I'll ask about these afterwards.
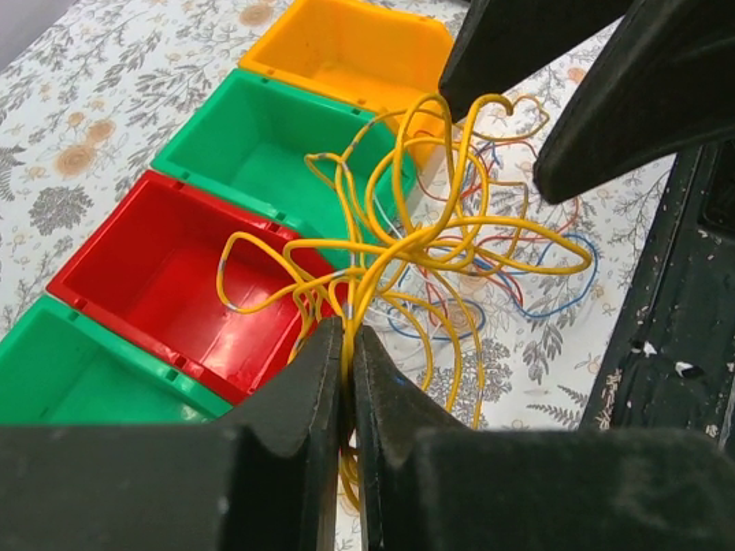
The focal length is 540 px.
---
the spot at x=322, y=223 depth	47.1 cm
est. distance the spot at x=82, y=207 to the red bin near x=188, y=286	14.9 cm
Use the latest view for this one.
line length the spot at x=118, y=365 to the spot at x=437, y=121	33.3 cm
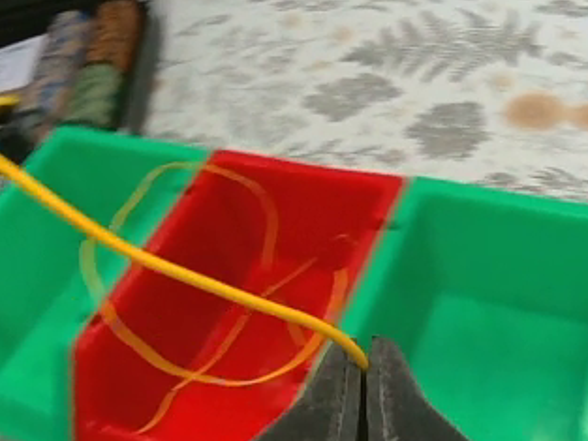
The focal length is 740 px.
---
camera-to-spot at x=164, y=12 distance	73.2 cm
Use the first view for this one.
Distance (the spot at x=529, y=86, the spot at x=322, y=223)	25.1 cm
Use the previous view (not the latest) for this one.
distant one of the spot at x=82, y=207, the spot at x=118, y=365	the spot at x=82, y=207
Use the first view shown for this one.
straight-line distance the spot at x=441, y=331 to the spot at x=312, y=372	32.5 cm
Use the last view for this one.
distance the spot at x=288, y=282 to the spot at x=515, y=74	23.5 cm
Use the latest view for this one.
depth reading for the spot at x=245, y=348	42.4 cm
